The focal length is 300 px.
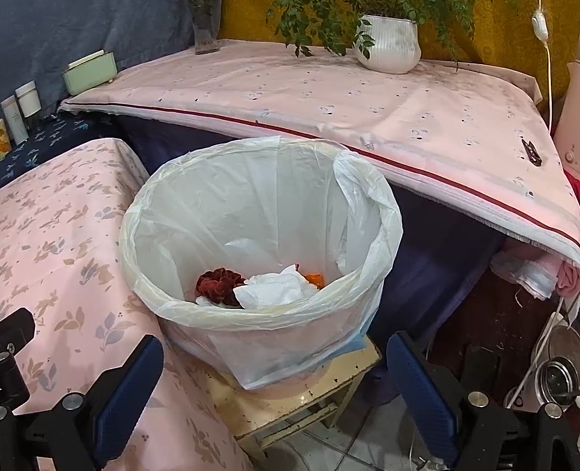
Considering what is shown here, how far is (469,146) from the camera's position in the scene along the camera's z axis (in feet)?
1.012

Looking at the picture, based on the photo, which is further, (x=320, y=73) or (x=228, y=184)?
(x=320, y=73)

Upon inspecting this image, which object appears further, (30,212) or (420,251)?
(420,251)

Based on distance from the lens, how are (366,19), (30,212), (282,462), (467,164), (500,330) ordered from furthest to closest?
1. (282,462)
2. (366,19)
3. (500,330)
4. (30,212)
5. (467,164)

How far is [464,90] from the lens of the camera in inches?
20.86

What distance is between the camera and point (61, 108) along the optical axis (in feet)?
2.502

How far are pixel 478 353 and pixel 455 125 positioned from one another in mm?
366

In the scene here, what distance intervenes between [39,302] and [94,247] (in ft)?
0.260

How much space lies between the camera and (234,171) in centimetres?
36.7

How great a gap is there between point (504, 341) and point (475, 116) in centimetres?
40.0

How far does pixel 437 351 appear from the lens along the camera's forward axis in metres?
0.458

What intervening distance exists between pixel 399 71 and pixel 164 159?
0.679 metres

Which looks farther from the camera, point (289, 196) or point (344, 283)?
point (289, 196)

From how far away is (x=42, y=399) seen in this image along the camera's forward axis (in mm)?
137

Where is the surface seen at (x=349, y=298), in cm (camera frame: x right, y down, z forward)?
(3.7, 3.9, 18.2)

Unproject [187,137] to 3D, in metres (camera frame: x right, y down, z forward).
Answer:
(-0.258, -0.254, 0.712)

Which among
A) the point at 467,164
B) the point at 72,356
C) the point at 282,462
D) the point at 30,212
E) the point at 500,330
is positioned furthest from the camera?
the point at 282,462

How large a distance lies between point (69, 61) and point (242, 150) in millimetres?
1026

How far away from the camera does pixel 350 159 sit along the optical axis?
0.302m

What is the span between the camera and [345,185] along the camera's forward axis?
310mm

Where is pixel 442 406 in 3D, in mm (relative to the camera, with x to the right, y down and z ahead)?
(42, 45, 64)

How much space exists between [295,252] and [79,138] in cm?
73.7

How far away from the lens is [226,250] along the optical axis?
0.418 m
